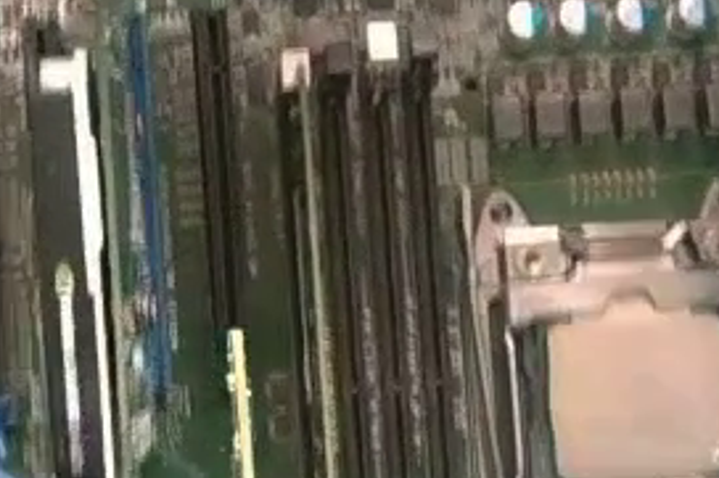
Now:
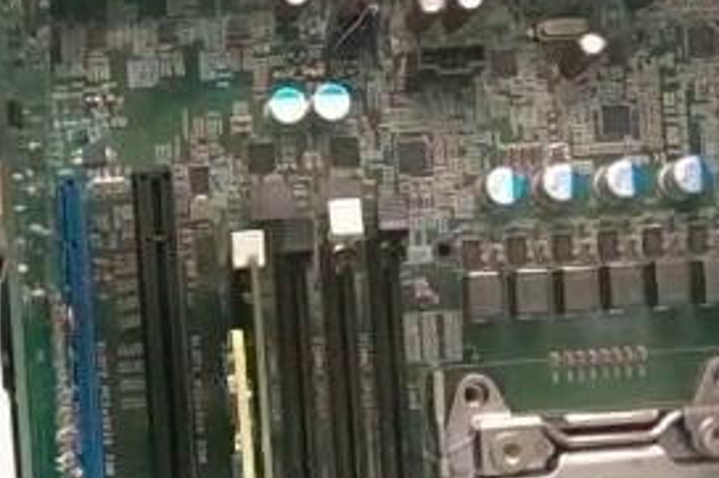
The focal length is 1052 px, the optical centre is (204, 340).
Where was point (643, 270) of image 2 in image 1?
[652, 100]
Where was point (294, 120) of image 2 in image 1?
out of view
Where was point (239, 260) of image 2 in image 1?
[288, 80]
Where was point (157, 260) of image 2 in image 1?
[214, 89]
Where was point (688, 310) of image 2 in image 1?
[694, 136]
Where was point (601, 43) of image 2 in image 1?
out of view
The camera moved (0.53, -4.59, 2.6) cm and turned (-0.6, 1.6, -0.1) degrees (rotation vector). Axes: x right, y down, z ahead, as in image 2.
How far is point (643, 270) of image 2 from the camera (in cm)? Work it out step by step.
Match in image 1: (652, 100)
Lens distortion: small
Without the rotation = (652, 100) rotated by (0.6, -1.6, 0.1) degrees = (619, 92)
Disparity in y = 92 − 270 = -178 px
Pixels from centre = 92 − 340 = -248 px
Depth = (focal length × move down − pixels from centre × move ahead) / disparity = (1052 × (-4.59) − (-248) × 2.6) / (-178) = (-4828.68 − (-644.8)) / (-178) = -4183.88 / (-178) = 23.5 cm
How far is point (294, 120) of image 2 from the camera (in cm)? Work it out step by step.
Match in image 1: out of view, so can't triangulate
Estimated depth ≈ 23.0 cm
